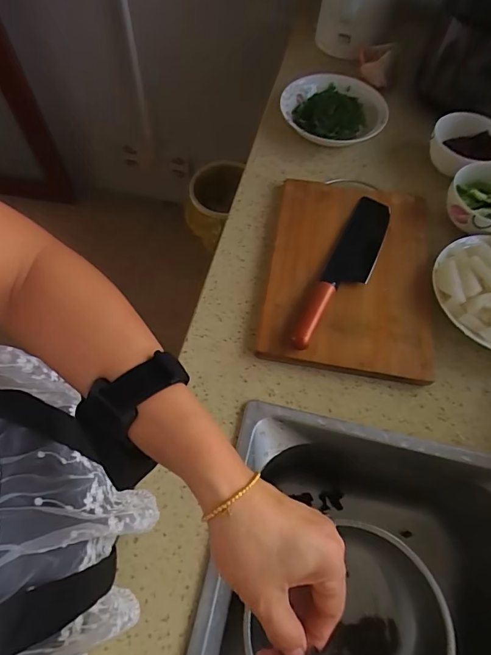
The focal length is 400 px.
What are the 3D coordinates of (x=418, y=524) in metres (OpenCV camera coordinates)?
(0.264, 0.299, 0.613)

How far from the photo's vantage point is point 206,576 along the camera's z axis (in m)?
0.425

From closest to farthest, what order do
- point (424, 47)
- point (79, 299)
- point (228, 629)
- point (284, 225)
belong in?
point (79, 299) < point (228, 629) < point (284, 225) < point (424, 47)

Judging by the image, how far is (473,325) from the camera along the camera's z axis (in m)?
0.549

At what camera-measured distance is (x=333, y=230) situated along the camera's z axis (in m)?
0.649

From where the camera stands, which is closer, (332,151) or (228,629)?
(228,629)

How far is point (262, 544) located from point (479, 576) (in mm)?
517

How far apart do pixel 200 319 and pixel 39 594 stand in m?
0.372

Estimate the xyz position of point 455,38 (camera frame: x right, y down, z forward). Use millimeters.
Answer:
(407, -558, 777)

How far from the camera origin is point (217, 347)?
21.86 inches

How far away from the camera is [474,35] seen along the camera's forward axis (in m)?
0.752

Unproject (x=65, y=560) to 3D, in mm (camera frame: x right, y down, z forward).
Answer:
(-130, 168, 291)

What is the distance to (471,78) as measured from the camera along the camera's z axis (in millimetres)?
763

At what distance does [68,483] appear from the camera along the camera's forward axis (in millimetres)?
315

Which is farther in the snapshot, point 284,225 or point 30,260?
point 284,225

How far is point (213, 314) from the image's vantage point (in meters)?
0.579

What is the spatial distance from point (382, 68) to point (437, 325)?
678 millimetres

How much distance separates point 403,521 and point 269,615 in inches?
18.78

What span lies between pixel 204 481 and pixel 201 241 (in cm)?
128.7

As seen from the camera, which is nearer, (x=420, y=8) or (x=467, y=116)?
(x=467, y=116)

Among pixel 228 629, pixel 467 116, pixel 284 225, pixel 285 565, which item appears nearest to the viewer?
pixel 285 565

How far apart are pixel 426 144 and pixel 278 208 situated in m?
0.335

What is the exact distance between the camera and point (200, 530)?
444 mm
